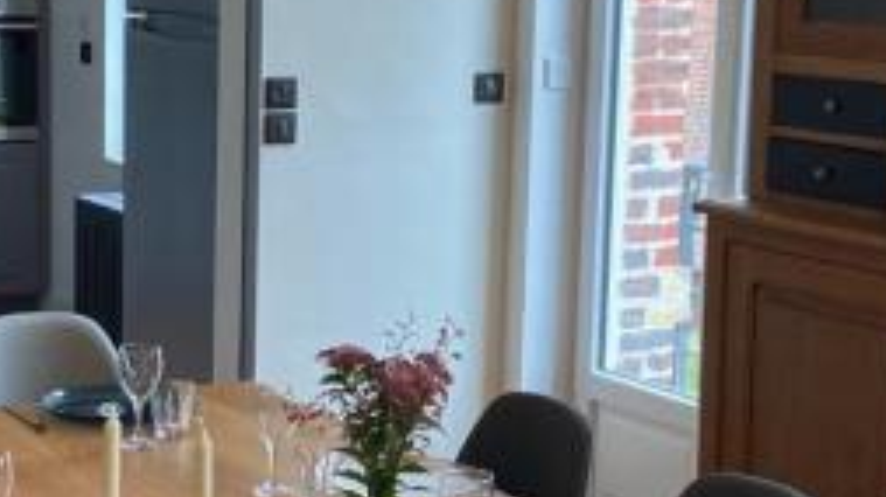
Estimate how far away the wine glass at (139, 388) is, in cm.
337.1
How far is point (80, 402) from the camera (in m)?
3.574
